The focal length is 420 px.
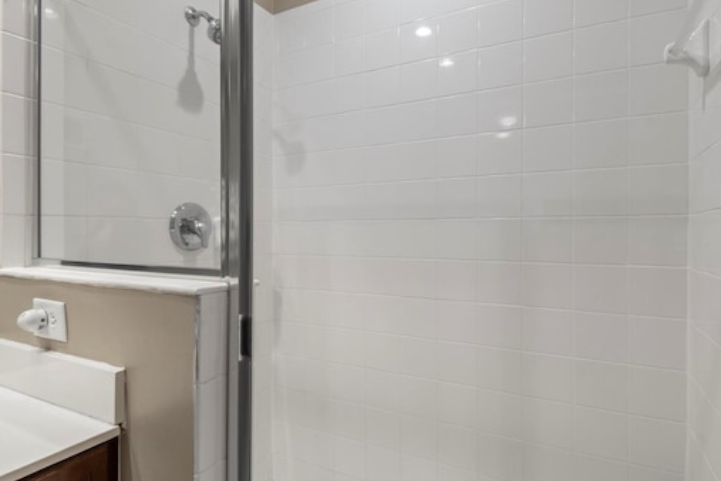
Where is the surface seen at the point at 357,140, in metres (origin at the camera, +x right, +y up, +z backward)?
(-0.01, 0.40, -1.65)

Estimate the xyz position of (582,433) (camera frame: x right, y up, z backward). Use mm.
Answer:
(692, -599, -1316)

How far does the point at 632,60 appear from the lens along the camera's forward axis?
3.97 ft

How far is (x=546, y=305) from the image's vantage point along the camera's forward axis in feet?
4.41

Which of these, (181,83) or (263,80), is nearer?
(181,83)

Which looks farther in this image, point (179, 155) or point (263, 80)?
point (263, 80)

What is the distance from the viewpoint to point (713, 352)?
96cm

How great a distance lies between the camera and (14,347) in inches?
39.3

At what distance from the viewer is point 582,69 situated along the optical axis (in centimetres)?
127

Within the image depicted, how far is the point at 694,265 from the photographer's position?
111cm

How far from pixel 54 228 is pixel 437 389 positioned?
128 cm

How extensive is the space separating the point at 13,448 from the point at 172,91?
833 millimetres

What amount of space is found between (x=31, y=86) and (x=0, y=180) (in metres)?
0.25

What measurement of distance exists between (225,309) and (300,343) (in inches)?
41.5

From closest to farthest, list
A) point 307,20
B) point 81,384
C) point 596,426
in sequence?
1. point 81,384
2. point 596,426
3. point 307,20

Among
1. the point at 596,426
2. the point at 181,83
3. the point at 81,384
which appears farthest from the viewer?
the point at 596,426

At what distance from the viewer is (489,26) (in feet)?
4.59

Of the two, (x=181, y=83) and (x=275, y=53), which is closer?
(x=181, y=83)

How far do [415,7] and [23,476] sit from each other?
1672 mm

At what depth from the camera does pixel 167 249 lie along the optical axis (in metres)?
0.98

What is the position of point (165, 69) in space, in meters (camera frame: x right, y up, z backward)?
(-0.52, 0.46, -1.12)

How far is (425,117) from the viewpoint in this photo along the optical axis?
1.52 meters

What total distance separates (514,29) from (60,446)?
160 centimetres
